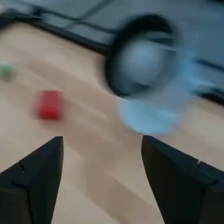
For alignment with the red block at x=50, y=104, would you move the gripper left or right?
left

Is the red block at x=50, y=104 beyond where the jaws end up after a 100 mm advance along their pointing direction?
yes

